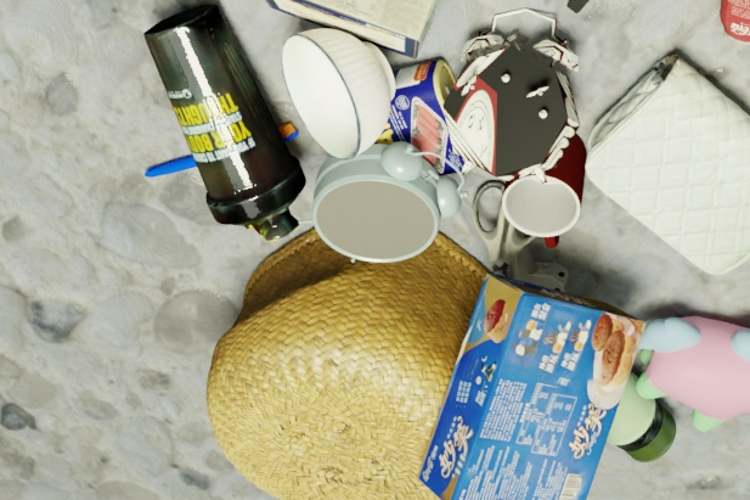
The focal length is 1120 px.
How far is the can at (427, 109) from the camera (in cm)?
105.3
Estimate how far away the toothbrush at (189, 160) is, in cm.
112.8
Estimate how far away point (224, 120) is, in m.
1.000
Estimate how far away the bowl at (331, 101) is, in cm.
97.4
